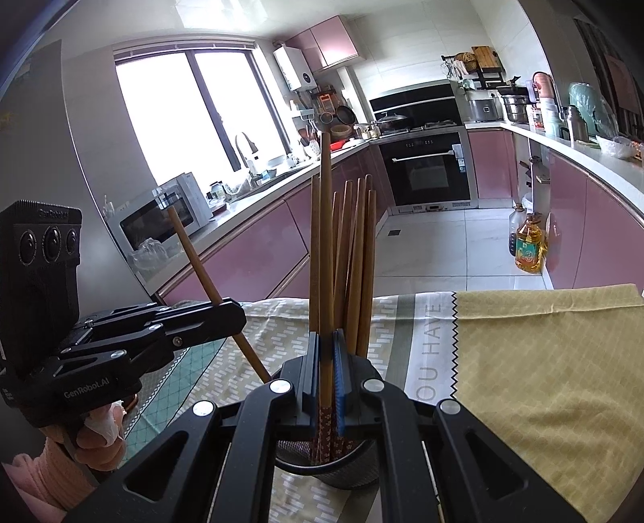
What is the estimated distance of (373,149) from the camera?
2.036 meters

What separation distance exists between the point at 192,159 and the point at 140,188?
0.485 metres

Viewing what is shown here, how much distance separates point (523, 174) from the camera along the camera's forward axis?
125.0cm

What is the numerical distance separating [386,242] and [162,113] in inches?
78.20

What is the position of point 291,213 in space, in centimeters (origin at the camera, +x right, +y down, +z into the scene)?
(-15.9, -31.6, 116.7)

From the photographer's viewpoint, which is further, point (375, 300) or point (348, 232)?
point (375, 300)

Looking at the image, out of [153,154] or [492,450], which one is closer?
[492,450]

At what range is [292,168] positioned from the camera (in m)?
1.871

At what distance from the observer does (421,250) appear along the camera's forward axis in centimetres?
172.9

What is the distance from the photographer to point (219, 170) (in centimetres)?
155.6

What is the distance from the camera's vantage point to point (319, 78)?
211.7cm

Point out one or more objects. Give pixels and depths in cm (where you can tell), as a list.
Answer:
- patterned tablecloth [543, 362]
- black mesh holder [328, 473]
- microwave [161, 217]: 78.0 cm

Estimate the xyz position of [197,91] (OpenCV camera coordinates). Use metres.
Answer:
(-0.948, -1.398, 1.264)

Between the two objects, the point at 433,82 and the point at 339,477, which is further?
the point at 433,82

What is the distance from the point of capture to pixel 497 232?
1532mm

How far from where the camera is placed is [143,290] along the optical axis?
530 mm

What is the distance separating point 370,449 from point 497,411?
0.130 metres

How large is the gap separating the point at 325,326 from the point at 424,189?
2.344 metres
